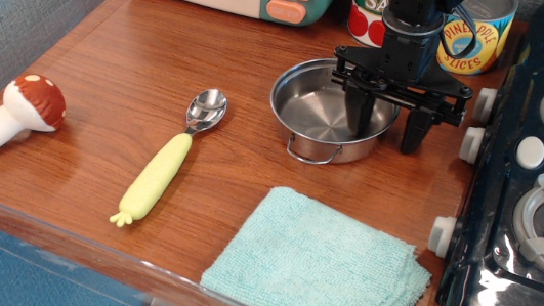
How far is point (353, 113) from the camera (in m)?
0.479
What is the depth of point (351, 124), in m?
0.488
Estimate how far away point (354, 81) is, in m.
0.460
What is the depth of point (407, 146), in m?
0.471
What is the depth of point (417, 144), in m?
0.463
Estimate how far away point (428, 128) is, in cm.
44.8
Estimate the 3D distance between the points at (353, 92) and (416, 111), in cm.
4.9
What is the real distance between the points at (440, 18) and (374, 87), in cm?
7.3
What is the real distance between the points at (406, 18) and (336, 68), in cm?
8.1
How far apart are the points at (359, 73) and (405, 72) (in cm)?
4.0
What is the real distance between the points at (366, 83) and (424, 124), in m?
0.053
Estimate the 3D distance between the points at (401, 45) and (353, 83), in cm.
5.1
